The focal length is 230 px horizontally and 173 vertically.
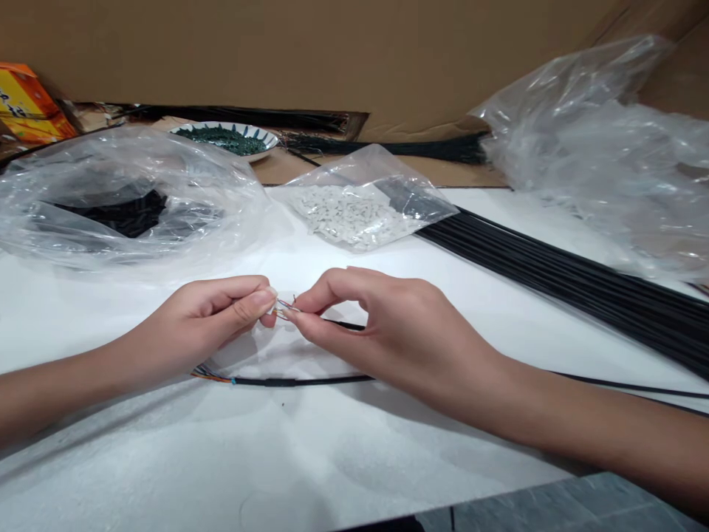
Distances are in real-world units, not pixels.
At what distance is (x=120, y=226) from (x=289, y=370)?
0.253 m

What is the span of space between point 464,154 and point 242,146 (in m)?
0.399

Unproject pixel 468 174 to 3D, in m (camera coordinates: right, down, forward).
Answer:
(0.191, -0.215, 0.487)

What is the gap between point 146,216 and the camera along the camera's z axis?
21.3 cm

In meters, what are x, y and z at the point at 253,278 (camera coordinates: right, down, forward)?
(-0.063, 0.011, 0.137)

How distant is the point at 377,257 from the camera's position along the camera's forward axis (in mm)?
273

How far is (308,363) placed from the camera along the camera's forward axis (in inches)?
6.60

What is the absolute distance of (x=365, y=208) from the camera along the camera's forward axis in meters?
0.297

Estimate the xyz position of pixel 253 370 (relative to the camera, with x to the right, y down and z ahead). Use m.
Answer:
(-0.071, 0.100, 0.152)

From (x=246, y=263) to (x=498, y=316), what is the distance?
249mm

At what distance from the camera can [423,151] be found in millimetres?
496

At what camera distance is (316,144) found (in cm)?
41.1

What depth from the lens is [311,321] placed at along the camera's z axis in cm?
13.0

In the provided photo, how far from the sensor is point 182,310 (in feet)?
0.349

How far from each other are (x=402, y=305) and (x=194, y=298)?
0.107 metres

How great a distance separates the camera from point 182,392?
126 millimetres
